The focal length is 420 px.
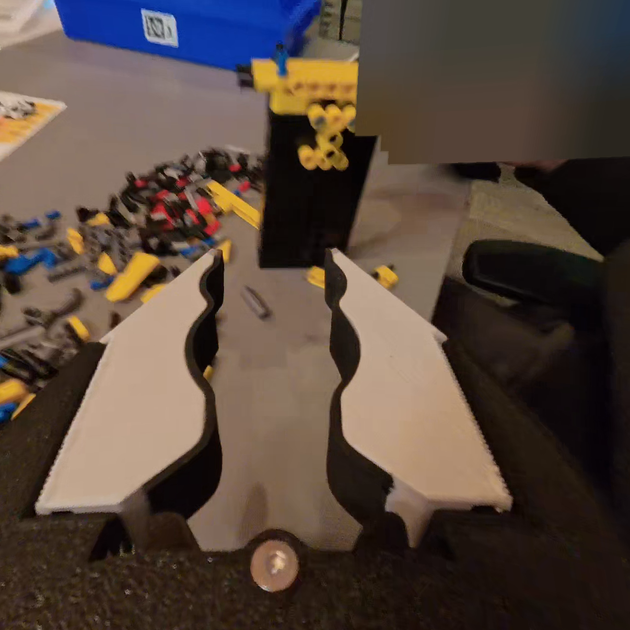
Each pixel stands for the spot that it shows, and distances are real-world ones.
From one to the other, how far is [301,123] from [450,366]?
15.5cm

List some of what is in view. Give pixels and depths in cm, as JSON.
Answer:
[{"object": "chair armrest", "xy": [531, 273], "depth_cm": 41.8}, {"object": "black upright block", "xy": [311, 208], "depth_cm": 24.1}, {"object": "small grey pin", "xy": [257, 301], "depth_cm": 24.6}, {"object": "yellow brick assembly", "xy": [305, 86], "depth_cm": 18.8}]

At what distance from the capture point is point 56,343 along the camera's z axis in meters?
0.21

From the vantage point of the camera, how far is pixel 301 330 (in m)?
0.25

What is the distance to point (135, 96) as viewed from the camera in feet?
1.33

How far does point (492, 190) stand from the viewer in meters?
1.83

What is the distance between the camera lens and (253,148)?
0.37 metres

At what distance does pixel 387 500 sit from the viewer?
0.229 feet

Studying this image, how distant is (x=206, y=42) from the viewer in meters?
0.46

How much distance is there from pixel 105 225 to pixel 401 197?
23.0 cm

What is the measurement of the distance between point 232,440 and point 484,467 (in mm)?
146

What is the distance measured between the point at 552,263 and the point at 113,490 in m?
0.45

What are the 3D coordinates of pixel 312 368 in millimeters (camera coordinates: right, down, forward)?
(-3, 28, 230)

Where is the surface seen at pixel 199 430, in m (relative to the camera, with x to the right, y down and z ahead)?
(-0.021, 0.020, 0.073)

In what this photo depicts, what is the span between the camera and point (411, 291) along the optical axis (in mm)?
281
